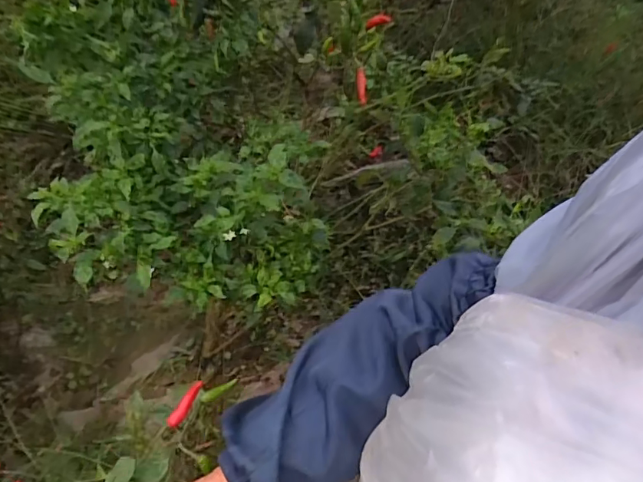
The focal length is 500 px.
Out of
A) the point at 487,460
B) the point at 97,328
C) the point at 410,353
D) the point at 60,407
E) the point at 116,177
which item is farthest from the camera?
the point at 97,328

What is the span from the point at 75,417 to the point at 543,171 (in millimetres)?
1265

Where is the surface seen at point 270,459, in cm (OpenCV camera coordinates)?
(-3.5, 15.2, 35.0)

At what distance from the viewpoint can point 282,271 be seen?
0.734m

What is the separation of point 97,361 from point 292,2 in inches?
35.62

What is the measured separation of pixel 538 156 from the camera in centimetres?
133.2

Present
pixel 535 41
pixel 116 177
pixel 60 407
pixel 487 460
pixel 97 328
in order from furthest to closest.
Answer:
pixel 535 41, pixel 97 328, pixel 60 407, pixel 116 177, pixel 487 460

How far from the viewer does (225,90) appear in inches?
30.04

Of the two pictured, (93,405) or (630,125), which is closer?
(93,405)

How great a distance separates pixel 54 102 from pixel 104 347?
72.2 centimetres

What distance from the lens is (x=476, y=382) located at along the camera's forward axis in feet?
0.589

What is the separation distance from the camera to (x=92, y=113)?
0.698 metres

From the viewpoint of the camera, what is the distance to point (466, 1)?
1.356 m

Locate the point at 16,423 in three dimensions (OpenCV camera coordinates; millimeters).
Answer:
(-621, 371, 1027)

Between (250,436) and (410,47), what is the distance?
1.358 meters

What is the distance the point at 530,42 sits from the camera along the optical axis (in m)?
1.371

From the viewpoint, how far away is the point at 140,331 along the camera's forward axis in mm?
1257

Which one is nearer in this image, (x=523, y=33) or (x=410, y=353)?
(x=410, y=353)

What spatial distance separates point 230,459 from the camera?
0.364 meters

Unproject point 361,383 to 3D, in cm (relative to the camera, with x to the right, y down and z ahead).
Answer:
(2.9, 10.3, 36.5)

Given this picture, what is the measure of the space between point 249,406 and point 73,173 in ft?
4.635

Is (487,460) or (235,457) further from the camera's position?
(235,457)

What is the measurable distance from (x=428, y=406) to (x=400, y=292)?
0.232m
